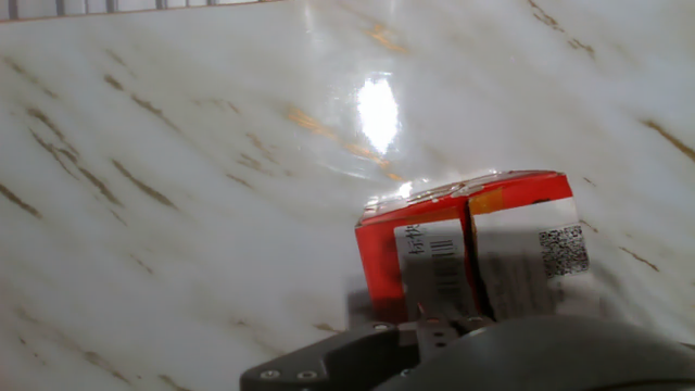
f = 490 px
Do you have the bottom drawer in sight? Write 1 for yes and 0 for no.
0
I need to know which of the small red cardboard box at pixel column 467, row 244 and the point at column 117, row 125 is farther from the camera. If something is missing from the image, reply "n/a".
The point at column 117, row 125.
